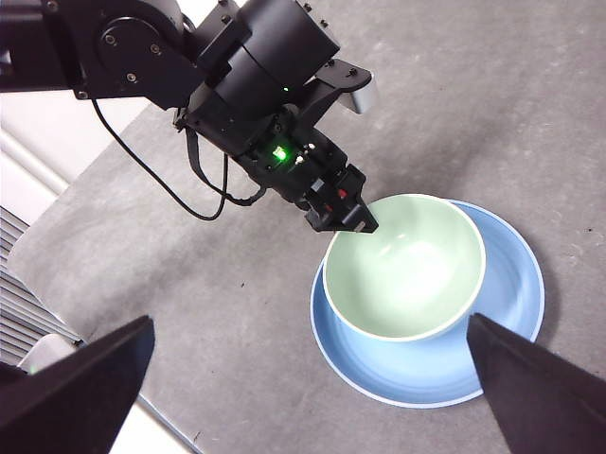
Of the bowl at column 406, row 270 and the spot at column 165, row 22, the one nearer the lens is the spot at column 165, row 22.
Checking the spot at column 363, row 56 against the spot at column 287, row 95, the one with less depth is the spot at column 287, row 95.
A string stretched from the spot at column 363, row 56 to the bowl at column 406, row 270 would measure 15.4 inches.
The spot at column 475, row 394 lies at a distance from the spot at column 221, row 288 of about 11.5 inches.
